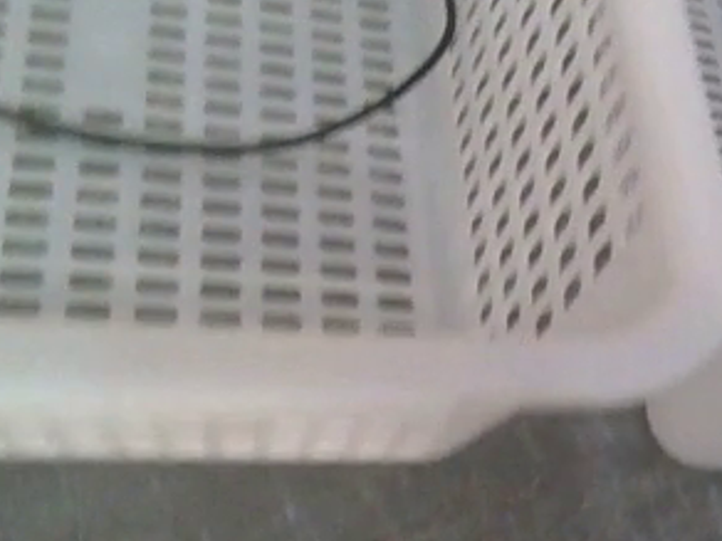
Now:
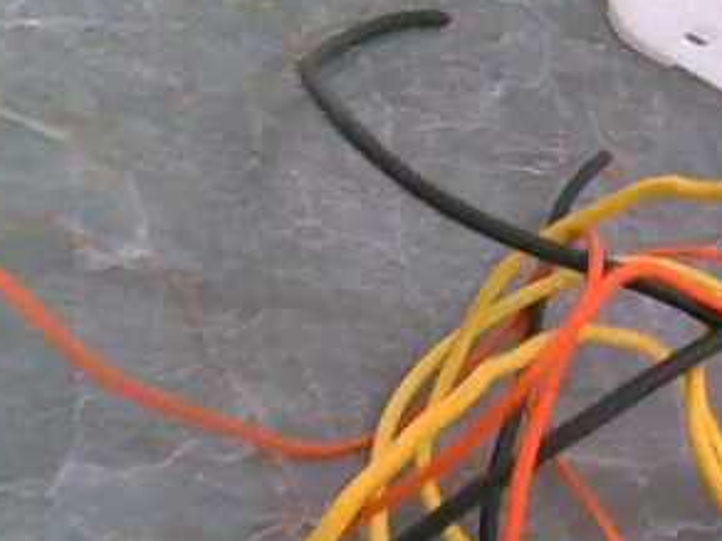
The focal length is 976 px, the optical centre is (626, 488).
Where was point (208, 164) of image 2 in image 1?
out of view
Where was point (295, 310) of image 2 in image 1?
out of view
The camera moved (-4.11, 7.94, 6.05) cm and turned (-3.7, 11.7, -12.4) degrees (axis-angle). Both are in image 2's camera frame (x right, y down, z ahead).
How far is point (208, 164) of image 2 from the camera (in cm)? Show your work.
Same point in image 1: out of view, so can't triangulate
Depth ≈ 16.8 cm
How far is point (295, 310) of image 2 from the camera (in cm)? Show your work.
Same point in image 1: out of view, so can't triangulate
Depth ≈ 17.0 cm
